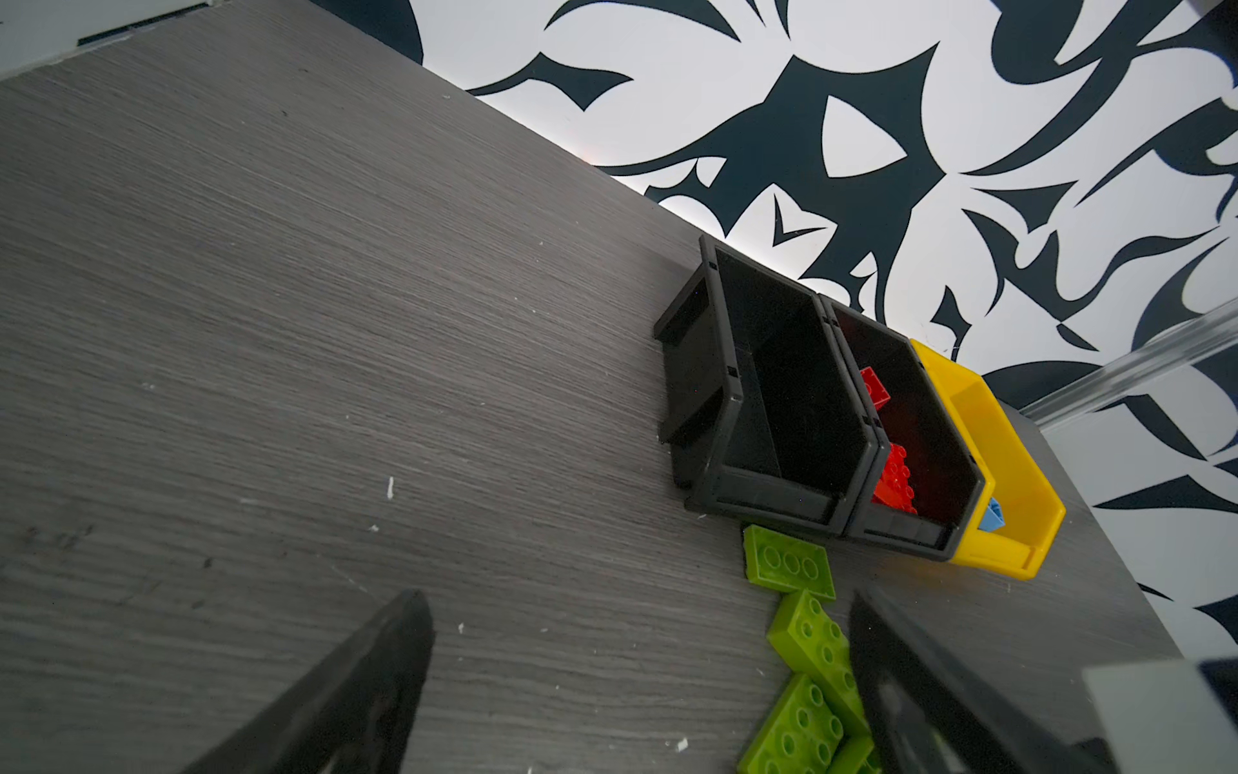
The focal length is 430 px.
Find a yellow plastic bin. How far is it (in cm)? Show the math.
Pixel: (1012, 549)
Opposite edges: (979, 376), (1015, 577)
Size in the image = √((1015 − 979)² + (577 − 376)²) = 204 px
True size ≈ 18.2 cm
Distance from the camera = focal length × true size ÷ size in the image = 430 × 18.2 ÷ 204 = 38.4 cm
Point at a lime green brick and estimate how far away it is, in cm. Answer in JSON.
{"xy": [788, 565], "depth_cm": 28.6}
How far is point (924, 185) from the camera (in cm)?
51.6
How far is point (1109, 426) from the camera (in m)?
0.664
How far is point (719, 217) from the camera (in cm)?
55.7
